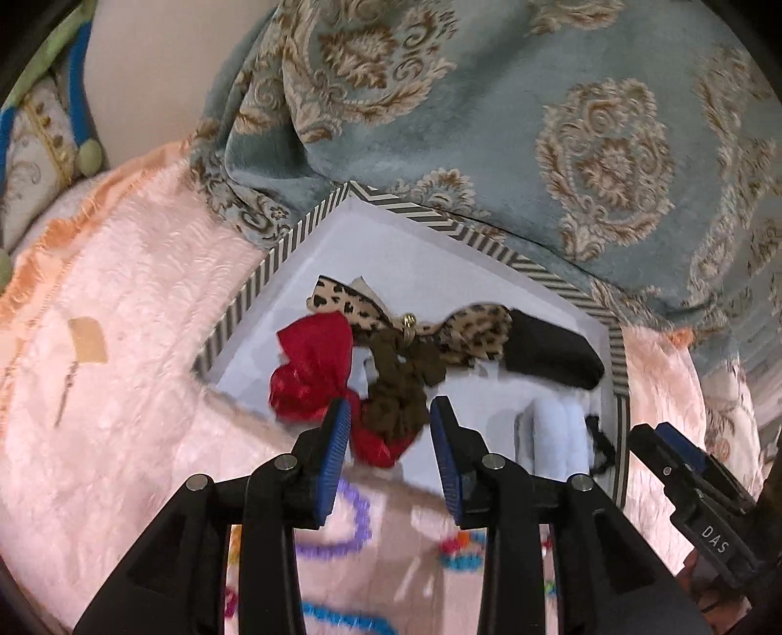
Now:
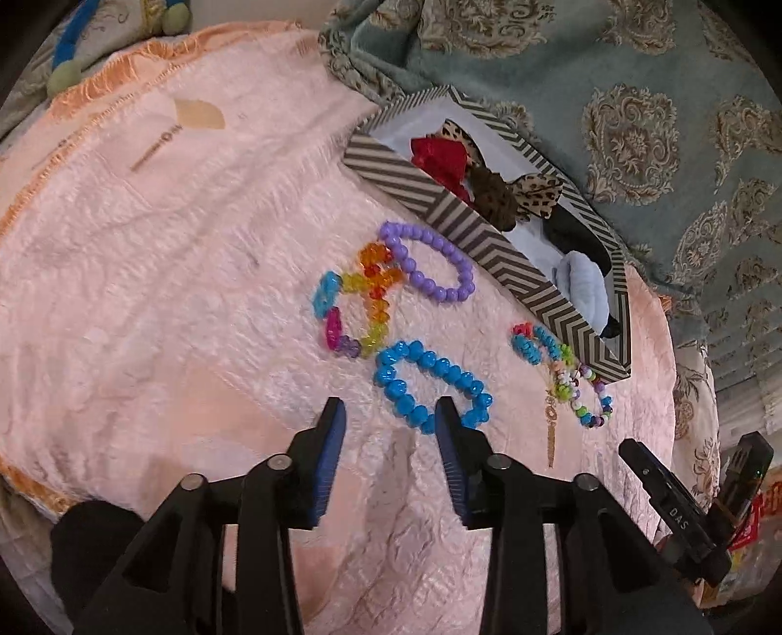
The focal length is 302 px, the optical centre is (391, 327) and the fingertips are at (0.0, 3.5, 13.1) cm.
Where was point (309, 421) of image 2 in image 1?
out of view
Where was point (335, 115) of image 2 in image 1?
[205, 302]
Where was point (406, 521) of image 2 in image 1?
out of view
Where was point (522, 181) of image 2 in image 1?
[453, 322]
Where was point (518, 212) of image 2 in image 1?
[454, 362]
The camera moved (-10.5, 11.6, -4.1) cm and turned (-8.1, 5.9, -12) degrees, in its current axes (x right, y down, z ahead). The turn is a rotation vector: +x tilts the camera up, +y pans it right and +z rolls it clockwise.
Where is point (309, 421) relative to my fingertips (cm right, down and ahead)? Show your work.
Same point in image 1: out of view, so can't triangulate
Depth by eye ≈ 12.7 cm
Right of the camera ≈ -3.7 cm
Down from the camera ≈ 4.2 cm
Offset = (right, down, depth) - fingertips = (-3.7, 4.2, 12.7) - (0.0, 3.5, 13.1) = (-3.7, 0.7, -0.4) cm
Would closing now pinch that exact spot? maybe
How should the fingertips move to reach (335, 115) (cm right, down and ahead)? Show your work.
Same point in image 1: (205, 302)
Lens distortion: too large to triangulate
Depth by eye ≈ 22.5 cm
Right of the camera ≈ -5.2 cm
Down from the camera ≈ -19.7 cm
Offset = (right, down, depth) - fingertips = (-5.2, -19.7, 22.5) - (0.0, 3.5, 13.1) = (-5.2, -23.2, 9.4) cm
Would closing now pinch that exact spot? no
